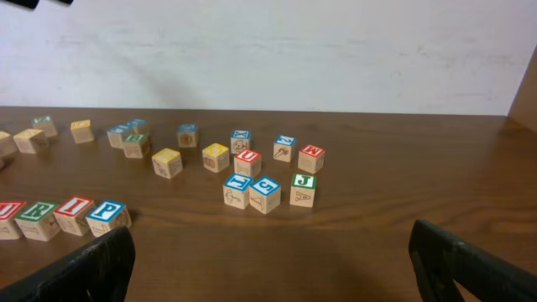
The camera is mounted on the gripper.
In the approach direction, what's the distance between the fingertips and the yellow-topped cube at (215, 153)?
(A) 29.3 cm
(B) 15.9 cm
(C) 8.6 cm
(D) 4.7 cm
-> A
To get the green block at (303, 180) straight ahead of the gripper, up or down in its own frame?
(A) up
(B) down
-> B
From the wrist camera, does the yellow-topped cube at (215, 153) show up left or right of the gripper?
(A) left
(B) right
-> A
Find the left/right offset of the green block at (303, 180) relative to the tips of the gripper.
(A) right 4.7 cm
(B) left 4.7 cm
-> A
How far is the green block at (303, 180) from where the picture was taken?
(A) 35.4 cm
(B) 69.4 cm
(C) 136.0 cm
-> A
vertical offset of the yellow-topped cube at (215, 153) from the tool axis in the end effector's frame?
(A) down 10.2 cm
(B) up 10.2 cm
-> A
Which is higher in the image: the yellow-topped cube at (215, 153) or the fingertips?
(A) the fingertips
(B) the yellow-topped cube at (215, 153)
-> B
